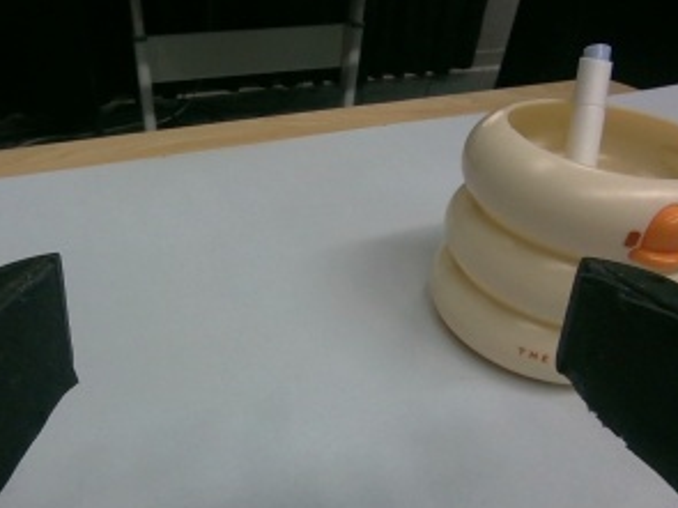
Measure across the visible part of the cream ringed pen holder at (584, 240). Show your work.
Actual size ≈ 12.8 cm
Opposite edges: (470, 349), (660, 118)
Apparent size = √((660 − 470)² + (349 − 118)²) = 299 px
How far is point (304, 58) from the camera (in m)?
1.79
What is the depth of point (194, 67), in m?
1.69
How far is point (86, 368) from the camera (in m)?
0.22
